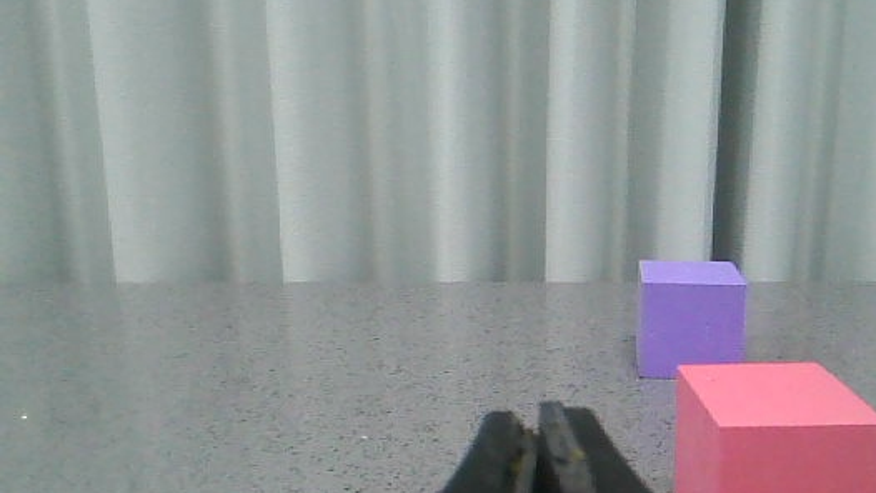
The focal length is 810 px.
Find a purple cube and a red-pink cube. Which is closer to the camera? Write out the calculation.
Purple cube: at (690, 298), depth ≈ 47.8 cm
Red-pink cube: at (778, 468), depth ≈ 28.8 cm
Compare the depths: 28.8 < 47.8
Closer: red-pink cube
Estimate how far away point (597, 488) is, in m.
0.087
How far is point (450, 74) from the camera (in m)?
0.672
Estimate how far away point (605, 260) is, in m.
0.730
